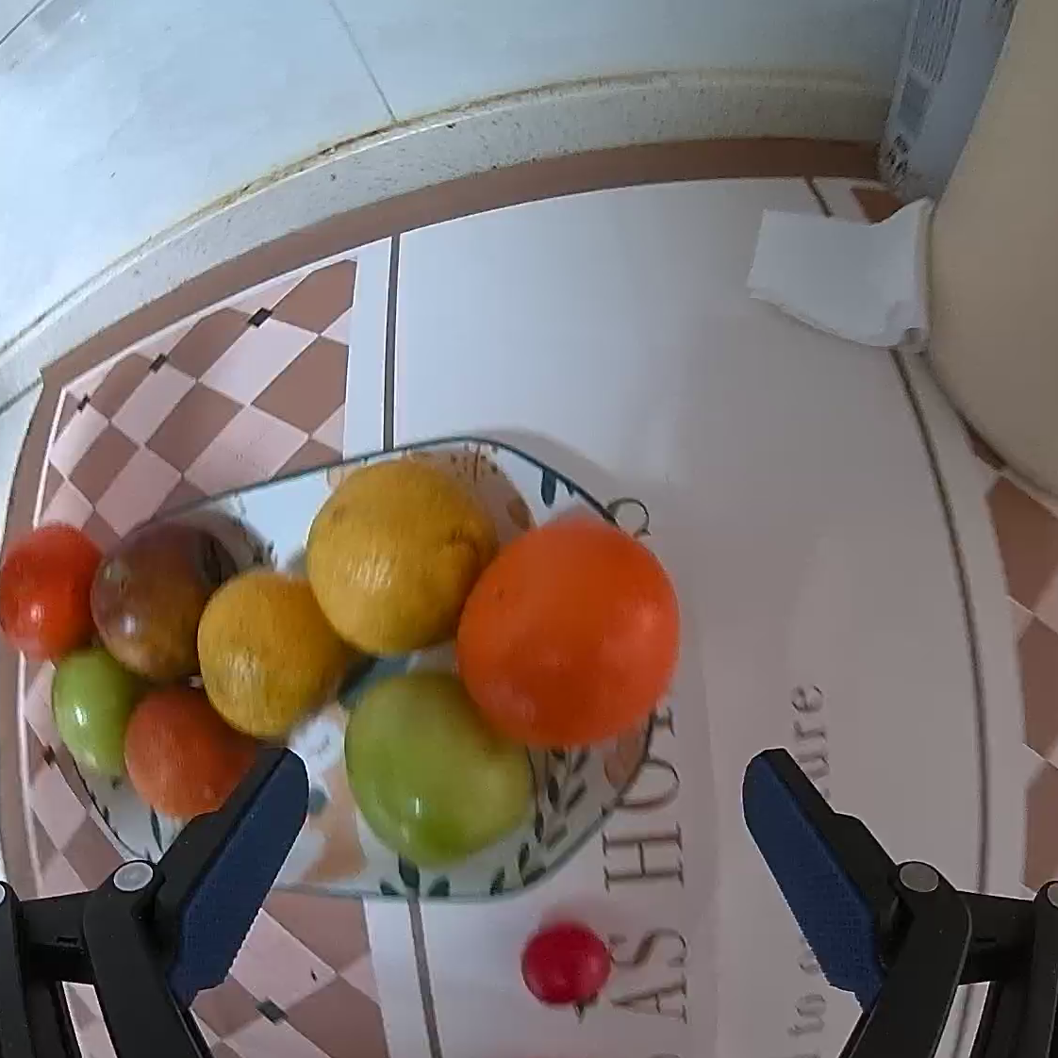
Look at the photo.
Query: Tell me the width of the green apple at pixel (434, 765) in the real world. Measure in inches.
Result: 2.3
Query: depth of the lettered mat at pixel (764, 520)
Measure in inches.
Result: 7.9
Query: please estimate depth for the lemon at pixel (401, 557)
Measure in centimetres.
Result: 15.9
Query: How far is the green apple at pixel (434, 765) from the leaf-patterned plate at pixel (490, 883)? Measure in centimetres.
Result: 5.3
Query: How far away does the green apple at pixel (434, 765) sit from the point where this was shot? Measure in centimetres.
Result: 15.2
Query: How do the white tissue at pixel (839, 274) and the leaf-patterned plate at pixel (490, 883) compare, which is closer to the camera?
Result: leaf-patterned plate
